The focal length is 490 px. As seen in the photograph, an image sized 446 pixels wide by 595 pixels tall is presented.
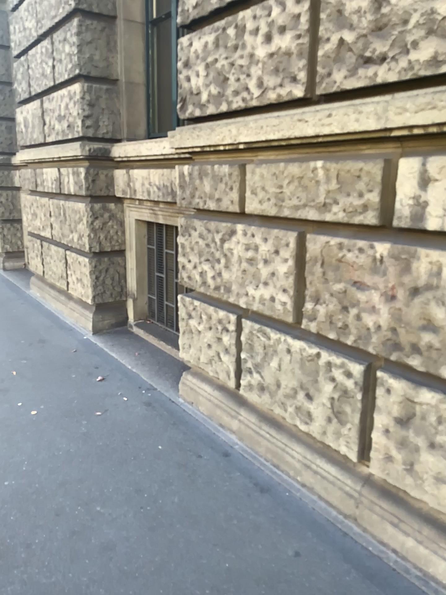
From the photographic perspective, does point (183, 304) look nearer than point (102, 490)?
No

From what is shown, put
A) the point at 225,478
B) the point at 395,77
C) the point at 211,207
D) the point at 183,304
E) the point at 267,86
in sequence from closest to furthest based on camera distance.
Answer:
the point at 395,77 < the point at 267,86 < the point at 225,478 < the point at 211,207 < the point at 183,304

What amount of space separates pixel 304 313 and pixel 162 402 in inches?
57.3

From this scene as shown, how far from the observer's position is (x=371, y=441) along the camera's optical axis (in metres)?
2.02

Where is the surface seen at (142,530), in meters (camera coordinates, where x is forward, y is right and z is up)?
(2.13, -0.35, -1.04)

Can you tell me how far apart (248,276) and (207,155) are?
30.8 inches

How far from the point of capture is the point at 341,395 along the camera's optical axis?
215 centimetres

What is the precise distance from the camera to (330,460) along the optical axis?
226 centimetres

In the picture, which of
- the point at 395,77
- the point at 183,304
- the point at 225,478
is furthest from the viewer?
the point at 183,304

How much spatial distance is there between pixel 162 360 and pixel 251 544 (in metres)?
2.10

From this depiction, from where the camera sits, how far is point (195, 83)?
9.12ft

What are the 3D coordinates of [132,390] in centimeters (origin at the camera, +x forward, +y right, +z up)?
(351, -64, -71)

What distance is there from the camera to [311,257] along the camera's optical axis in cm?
220

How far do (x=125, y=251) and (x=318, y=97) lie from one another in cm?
306

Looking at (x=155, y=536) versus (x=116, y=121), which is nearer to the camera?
(x=155, y=536)

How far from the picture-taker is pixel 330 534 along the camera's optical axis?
2107mm

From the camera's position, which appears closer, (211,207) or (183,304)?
(211,207)

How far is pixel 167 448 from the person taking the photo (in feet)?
9.12

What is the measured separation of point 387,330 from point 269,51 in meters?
1.37

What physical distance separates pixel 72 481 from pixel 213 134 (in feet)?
6.41

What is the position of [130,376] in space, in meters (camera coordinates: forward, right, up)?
(3.74, -0.70, -0.65)

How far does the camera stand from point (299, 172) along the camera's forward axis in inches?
86.9

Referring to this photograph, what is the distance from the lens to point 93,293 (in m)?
4.68
